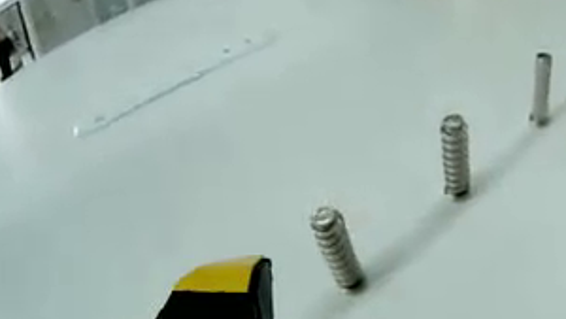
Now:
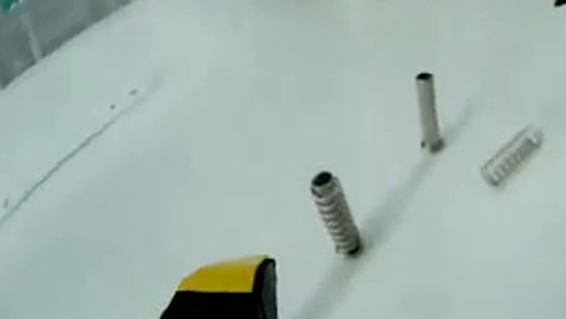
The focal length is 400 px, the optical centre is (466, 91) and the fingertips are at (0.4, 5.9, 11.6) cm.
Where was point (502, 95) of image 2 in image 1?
out of view
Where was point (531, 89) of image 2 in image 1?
out of view
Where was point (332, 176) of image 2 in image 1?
[463, 120]
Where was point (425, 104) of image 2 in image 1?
[540, 81]
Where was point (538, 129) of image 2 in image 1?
out of view
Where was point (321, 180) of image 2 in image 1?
[452, 119]
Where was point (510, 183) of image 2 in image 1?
out of view
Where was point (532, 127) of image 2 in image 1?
out of view
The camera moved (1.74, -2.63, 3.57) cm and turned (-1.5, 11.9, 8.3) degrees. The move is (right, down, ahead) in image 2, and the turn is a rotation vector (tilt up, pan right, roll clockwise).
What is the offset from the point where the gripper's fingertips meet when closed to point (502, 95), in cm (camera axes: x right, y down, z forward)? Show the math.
In image 1: out of view, so can't triangulate
Depth by eye ≈ 33.3 cm
Right of the camera = (x - centre x) * depth / focal length = (502 - 466) * 33.3 / 400 = 3.0 cm
Down from the camera = (y - centre y) * depth / focal length = (95 - 91) * 33.3 / 400 = 0.3 cm
Offset = (right, down, depth) - fingertips = (3.0, 0.3, 33.3) - (0.4, 5.9, 11.6) = (2.6, -5.6, 21.7) cm
Would the fingertips close on that exact spot? no
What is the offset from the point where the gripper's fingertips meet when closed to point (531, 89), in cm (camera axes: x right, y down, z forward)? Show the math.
In image 1: out of view, so can't triangulate
Depth by eye ≈ 33.8 cm
Right of the camera = (x - centre x) * depth / focal length = (531 - 466) * 33.8 / 400 = 5.5 cm
Down from the camera = (y - centre y) * depth / focal length = (89 - 91) * 33.8 / 400 = -0.2 cm
Offset = (right, down, depth) - fingertips = (5.5, -0.2, 33.8) - (0.4, 5.9, 11.6) = (5.1, -6.1, 22.2) cm
Would the fingertips close on that exact spot? no
